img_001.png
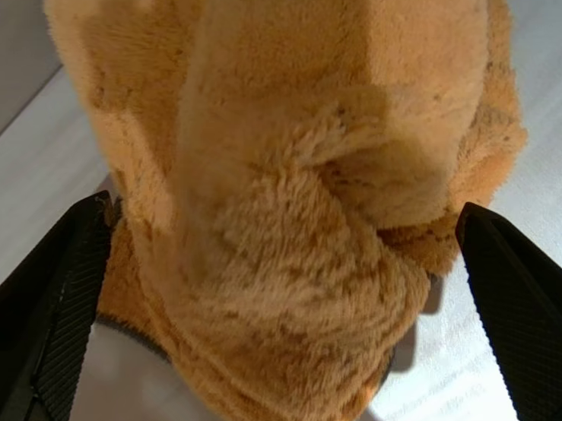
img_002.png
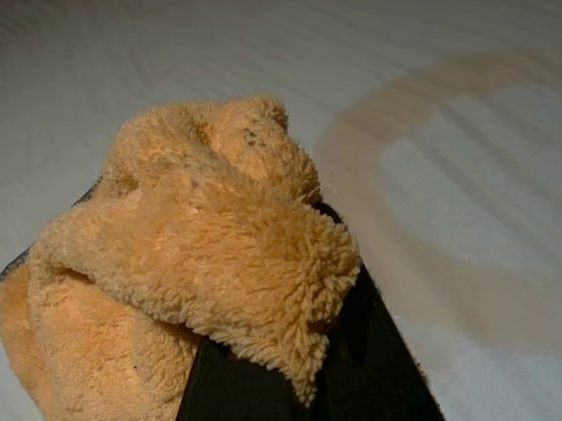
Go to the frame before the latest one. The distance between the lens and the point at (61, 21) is 13.8 centimeters.
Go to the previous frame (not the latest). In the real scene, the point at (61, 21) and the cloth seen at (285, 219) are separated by 9.5 centimeters, point to point.
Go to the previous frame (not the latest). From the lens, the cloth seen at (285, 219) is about 9.5 centimeters away.
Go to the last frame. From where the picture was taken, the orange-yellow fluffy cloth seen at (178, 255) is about 8.6 centimeters away.
